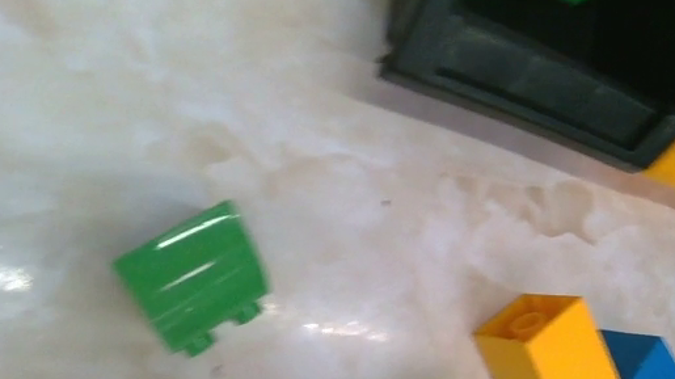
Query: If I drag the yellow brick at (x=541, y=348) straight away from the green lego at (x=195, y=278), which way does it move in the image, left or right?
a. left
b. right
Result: b
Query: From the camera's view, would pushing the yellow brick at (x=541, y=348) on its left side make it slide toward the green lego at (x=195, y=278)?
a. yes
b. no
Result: b
